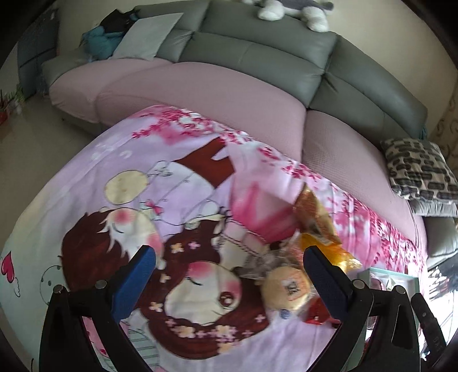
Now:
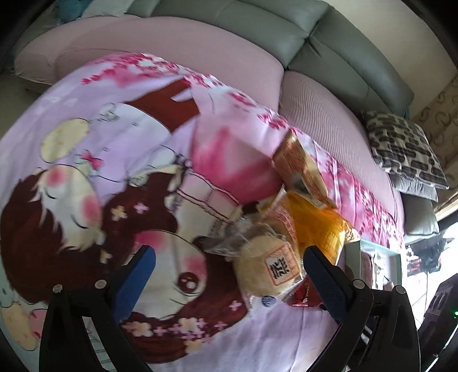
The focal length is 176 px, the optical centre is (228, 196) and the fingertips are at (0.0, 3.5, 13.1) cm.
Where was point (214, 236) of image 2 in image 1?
[247, 266]
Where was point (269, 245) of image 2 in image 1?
[286, 271]
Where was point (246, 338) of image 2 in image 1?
[267, 345]
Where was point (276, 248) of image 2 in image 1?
[291, 273]
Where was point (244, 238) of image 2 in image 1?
[269, 268]
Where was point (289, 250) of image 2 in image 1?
[301, 275]
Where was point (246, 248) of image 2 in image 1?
[269, 273]
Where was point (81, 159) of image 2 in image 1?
[145, 206]
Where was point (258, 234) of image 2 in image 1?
[280, 265]
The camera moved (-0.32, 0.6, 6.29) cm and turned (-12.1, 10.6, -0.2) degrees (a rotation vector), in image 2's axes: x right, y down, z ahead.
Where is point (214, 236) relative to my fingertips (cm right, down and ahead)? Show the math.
Same point in image 1: (247, 266)
Lens distortion: too large to triangulate
Estimated depth ≈ 16.1 cm
Right of the camera = (x - centre x) × depth / focal length = (214 - 228) × 16.1 / 176 = -1.3 cm
Down from the camera = (y - centre y) × depth / focal length = (236 - 196) × 16.1 / 176 = 3.7 cm
From the fingertips = (right, down, depth) - fingertips = (-1.3, 3.7, 16.1) - (0.0, 3.5, 13.1) = (-1.3, 0.2, 3.0) cm
Would the fingertips close on that exact spot? no
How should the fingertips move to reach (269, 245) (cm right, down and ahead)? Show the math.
Same point in image 1: (286, 271)
Lens distortion: too large to triangulate
Estimated depth ≈ 12.9 cm
Right of the camera ≈ 3.2 cm
Down from the camera ≈ 3.7 cm
From the fingertips = (right, down, depth) - fingertips = (3.2, 3.7, 12.9) - (0.0, 3.5, 13.1) = (3.2, 0.2, -0.2) cm
Would the fingertips close on that exact spot? maybe
